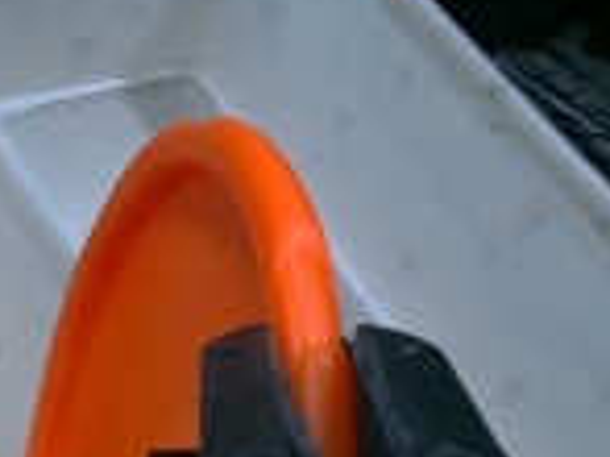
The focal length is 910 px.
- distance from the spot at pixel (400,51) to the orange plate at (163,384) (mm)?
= 366
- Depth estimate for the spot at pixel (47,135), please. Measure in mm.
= 596
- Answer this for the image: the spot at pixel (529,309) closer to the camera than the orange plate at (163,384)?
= No.
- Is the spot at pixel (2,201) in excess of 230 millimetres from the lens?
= Yes.
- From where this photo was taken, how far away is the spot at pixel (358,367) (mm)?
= 104
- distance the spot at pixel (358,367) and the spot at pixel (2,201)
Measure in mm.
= 260
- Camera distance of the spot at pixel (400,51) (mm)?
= 538
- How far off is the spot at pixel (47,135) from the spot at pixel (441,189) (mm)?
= 259
